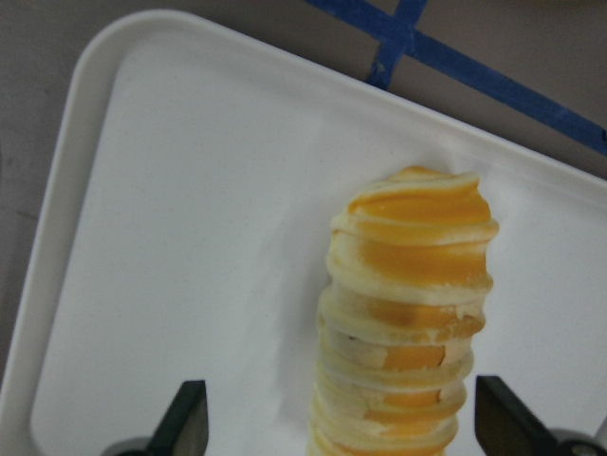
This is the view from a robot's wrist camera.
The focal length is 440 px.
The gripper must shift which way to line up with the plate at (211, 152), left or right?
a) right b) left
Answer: b
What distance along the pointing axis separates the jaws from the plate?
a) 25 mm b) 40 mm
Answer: a
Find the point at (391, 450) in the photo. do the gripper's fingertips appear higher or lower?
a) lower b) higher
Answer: b
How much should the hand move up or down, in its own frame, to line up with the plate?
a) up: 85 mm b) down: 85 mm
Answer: a
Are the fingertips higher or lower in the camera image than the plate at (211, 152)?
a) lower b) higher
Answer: a
